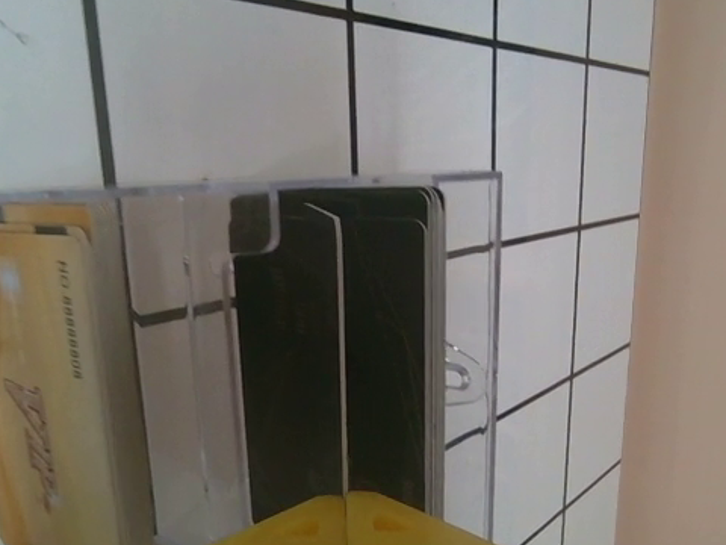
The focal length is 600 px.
Question: the camera and the spot at (511, 460) more than 20 cm apart?
Answer: Yes.

Question: Depth estimate for the spot at (646, 150), please.
Answer: 45.4 cm.

Question: the camera and the spot at (70, 112) less than 24 cm apart?
Answer: Yes.

Question: Compute the depth of the spot at (126, 333) in camera coordinates.
Answer: 11.9 cm.

Question: Tell me which of the spot at (121, 512) and the spot at (173, 0) is more distant from the lens.
Answer: The spot at (173, 0).

Question: How far into the scene is the spot at (176, 193), counting from the camera?
Answer: 18.4 cm.

